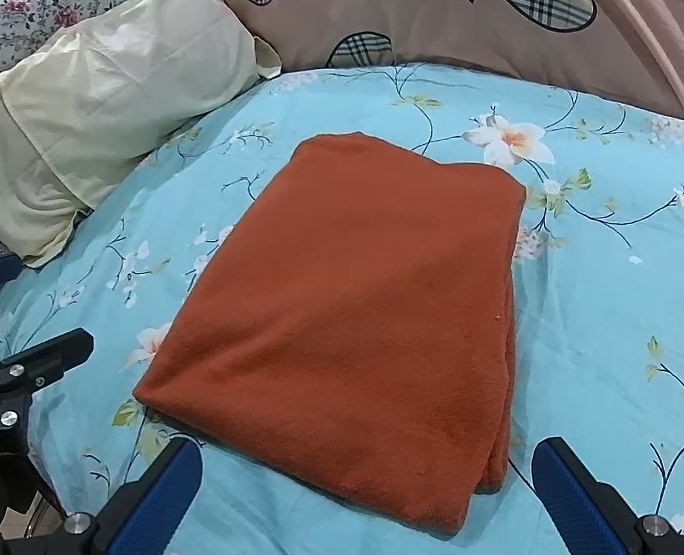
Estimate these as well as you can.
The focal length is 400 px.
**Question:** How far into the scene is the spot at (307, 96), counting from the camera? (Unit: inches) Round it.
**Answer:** 23

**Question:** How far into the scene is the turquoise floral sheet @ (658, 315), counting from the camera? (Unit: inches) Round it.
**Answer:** 9

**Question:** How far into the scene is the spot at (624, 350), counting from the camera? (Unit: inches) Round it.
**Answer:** 8

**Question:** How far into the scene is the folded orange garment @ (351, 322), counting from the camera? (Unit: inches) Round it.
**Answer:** 10

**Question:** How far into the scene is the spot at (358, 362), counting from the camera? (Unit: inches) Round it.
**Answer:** 9

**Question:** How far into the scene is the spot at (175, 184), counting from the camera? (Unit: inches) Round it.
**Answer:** 21

